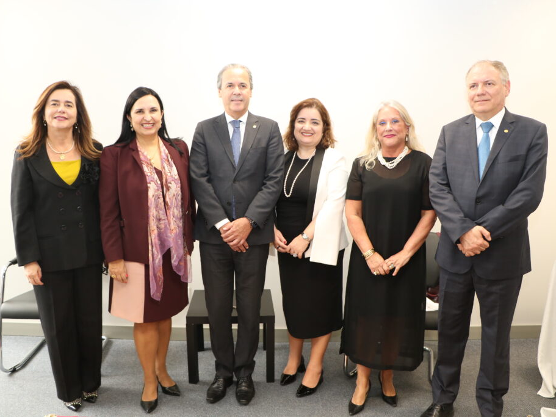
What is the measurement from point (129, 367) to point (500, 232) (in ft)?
8.80

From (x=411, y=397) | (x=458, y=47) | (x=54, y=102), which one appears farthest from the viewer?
(x=458, y=47)

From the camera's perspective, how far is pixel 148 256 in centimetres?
233

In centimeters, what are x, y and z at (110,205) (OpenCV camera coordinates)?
(-96, -2, 228)

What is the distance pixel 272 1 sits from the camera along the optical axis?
120 inches

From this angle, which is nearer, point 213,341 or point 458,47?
point 213,341

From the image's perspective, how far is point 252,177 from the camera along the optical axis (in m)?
2.41

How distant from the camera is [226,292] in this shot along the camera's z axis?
251cm

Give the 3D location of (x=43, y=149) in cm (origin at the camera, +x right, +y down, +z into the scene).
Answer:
(-132, -33, 225)

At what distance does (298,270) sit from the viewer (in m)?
2.54

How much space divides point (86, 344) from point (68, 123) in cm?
136

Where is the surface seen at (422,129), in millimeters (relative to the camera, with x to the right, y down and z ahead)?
(1174, -638, 3243)

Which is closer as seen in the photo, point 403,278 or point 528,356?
point 403,278

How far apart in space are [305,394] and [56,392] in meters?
1.67

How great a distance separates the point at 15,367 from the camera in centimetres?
294

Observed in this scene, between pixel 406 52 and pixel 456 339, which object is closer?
pixel 456 339

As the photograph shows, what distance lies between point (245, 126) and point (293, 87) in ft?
3.06

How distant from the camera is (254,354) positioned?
2.54 metres

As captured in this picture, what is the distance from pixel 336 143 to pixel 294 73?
65cm

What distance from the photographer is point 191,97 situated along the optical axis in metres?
3.21

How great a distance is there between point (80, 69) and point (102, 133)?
51cm

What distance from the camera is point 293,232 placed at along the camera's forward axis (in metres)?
2.51

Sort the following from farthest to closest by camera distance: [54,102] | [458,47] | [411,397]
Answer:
[458,47]
[411,397]
[54,102]
